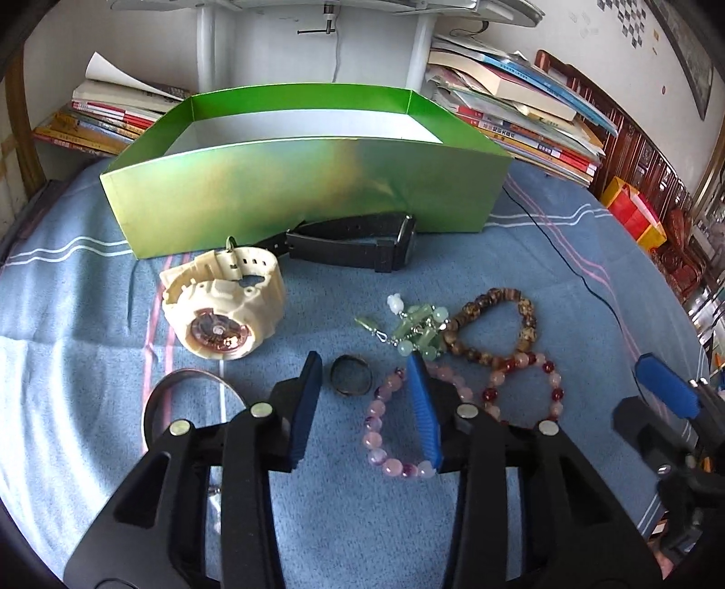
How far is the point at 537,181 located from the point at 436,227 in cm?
24.8

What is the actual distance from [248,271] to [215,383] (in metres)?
0.067

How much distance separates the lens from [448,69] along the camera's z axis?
1.020 feet

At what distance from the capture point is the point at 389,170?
153mm

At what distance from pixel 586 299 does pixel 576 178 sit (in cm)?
32.0

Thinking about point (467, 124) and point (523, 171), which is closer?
point (467, 124)

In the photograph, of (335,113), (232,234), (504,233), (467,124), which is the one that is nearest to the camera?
(232,234)

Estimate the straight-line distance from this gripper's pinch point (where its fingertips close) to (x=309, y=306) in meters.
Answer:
0.042

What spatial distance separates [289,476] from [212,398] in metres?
0.050

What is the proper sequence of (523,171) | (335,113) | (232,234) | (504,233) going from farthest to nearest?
(523,171), (335,113), (504,233), (232,234)

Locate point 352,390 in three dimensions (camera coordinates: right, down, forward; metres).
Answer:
(-0.005, 0.047, 0.123)

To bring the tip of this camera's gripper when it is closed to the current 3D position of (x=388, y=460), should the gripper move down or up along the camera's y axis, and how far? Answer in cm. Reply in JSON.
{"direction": "down", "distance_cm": 3.8}

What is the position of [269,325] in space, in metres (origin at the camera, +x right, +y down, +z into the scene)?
(-0.042, 0.017, 0.121)

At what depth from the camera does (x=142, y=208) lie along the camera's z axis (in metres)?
0.124

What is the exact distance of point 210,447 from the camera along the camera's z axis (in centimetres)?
6.2

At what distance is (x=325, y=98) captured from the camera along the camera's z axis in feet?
0.886

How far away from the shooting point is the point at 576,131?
11.30 inches

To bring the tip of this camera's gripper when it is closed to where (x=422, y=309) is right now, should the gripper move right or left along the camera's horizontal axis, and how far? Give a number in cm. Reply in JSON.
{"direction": "right", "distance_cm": 3.1}

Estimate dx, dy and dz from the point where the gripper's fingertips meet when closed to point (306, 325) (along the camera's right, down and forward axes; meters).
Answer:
(-0.028, -0.015, 0.012)

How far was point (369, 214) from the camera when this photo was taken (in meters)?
0.173

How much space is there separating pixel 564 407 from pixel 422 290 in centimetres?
11.9

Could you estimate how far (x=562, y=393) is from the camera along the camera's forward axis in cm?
12.6

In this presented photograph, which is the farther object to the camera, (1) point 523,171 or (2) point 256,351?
(1) point 523,171

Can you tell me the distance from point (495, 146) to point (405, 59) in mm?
374

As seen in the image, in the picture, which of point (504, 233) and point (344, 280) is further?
point (504, 233)

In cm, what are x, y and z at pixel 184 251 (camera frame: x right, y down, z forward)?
(-11.9, -2.4, 15.9)

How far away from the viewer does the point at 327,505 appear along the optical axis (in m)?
0.087
